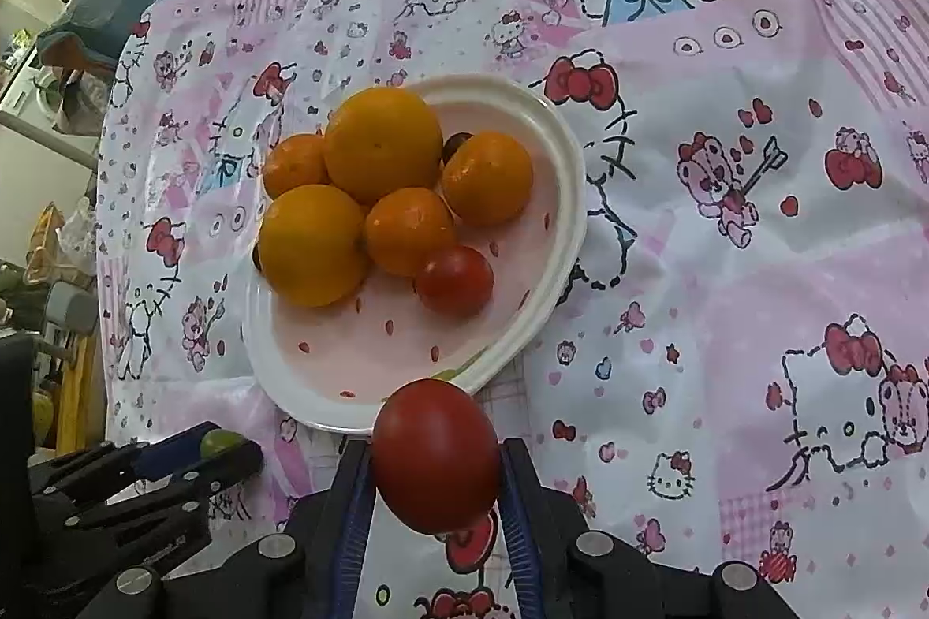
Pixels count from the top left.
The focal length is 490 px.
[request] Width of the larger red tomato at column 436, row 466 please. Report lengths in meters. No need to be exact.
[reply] Just about 0.03 m.
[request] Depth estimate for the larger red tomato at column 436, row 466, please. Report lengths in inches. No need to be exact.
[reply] Roughly 4 in.
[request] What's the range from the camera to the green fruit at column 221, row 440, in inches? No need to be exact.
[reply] About 10 in from the camera.
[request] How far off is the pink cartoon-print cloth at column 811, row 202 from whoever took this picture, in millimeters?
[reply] Roughly 148 mm.
